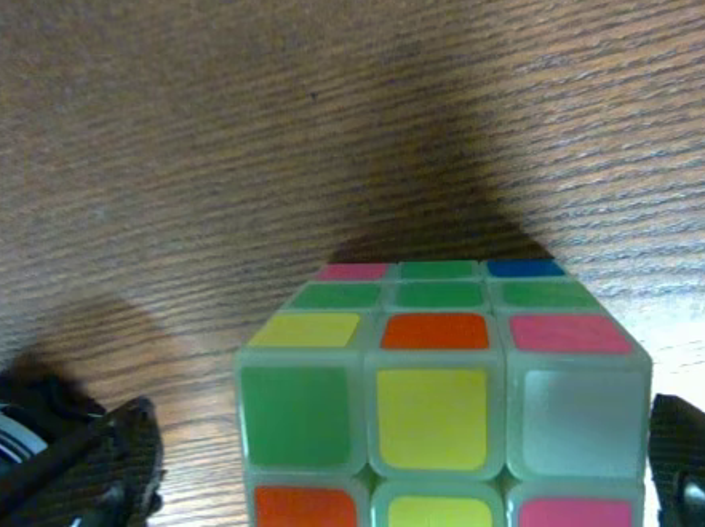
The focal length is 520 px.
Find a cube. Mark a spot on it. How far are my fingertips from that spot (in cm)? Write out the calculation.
Where the fingertips would meet: at (389, 428), depth ~ 9.5 cm
Cube: at (435, 358), depth ~ 6.9 cm
Forward = object depth - fingertip depth = 6.9 - 9.5 = -2.6 cm
Right of the fingertips ~ 0.6 cm
Down from the fingertips ~ -1.9 cm
Distance = sqrt(forward**2 + right**2 + down**2) = sqrt((-2.6)**2 + 0.6**2 + (-1.9)**2) = 3.3 cm
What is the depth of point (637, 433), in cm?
6.7
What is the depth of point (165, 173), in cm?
12.6
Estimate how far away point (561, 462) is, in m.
0.07
